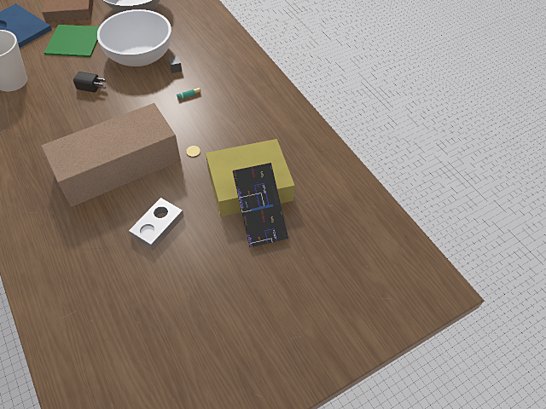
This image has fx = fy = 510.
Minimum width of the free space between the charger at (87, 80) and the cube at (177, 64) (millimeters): 124
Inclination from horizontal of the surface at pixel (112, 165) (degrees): 89
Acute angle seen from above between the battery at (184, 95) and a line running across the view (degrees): 25
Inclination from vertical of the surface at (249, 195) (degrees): 58
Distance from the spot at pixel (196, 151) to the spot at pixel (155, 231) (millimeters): 180
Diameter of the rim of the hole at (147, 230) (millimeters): 22
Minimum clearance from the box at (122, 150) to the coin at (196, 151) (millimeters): 15
